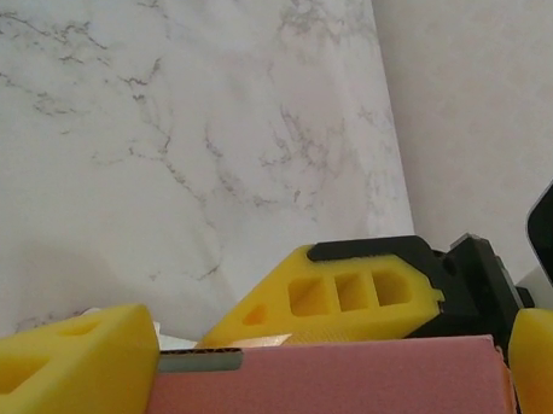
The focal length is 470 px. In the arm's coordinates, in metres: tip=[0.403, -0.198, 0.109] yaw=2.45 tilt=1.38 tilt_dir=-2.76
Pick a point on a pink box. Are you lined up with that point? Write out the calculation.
Pink box: at (330, 410)
Where the gripper would land, going straight down: (202, 341)
Offset right in the picture ≈ -0.013 m (as if seen from straight overhead; perspective puts the point's pixel right of the landing spot)
Offset up in the picture ≈ -0.016 m
Picture right, in the arm's axes = (cos(yaw), sin(yaw)) = (cos(2.45), sin(2.45)) = (-0.770, 0.638)
Picture up, in the arm's axes = (-sin(yaw), cos(yaw)) = (-0.638, -0.770)
Move = offset right × picture right + offset up × picture up = -0.013 × (-0.770, 0.638) + (-0.016) × (-0.638, -0.770) = (0.020, 0.004) m
Target = tip + move = (0.403, -0.198) + (0.020, 0.004) = (0.423, -0.194) m
Distance to move = √(0.020² + 0.004²) = 0.02040 m
Lined up (within 0.02 m)? 0.02040 ≥ 0.02, so no
